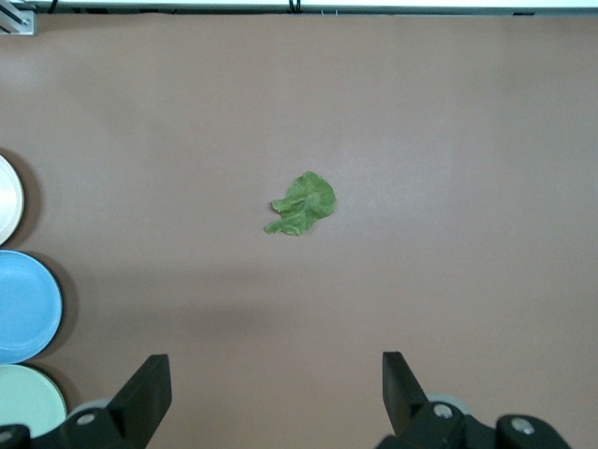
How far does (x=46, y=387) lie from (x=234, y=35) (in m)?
0.709

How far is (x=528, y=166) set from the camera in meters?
0.642

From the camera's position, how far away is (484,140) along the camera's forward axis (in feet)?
2.105

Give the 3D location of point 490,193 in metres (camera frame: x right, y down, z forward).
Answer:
(0.338, -0.059, 0.643)

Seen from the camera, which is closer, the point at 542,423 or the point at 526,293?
the point at 542,423

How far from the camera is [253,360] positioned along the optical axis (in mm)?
648

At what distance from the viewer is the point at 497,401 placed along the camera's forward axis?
2.124 feet

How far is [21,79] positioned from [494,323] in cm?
95.7

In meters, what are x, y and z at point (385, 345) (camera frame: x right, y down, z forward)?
(0.151, 0.214, 0.647)

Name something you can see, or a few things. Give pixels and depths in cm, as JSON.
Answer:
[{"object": "mint green plate", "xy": [29, 402], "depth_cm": 63.9}, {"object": "beige plate", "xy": [8, 197], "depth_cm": 62.9}, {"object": "blue plate", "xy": [23, 306], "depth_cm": 64.0}, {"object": "green lettuce", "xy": [304, 205], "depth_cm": 64.0}]

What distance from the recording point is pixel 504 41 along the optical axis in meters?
0.639

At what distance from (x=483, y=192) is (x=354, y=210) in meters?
0.233

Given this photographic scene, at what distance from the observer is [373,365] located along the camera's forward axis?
64.7 centimetres

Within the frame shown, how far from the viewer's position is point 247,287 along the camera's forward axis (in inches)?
25.46

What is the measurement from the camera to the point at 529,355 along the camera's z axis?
0.646 m

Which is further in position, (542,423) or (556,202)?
(556,202)

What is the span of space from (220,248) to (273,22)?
41.3cm

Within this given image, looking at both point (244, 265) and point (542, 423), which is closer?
point (542, 423)
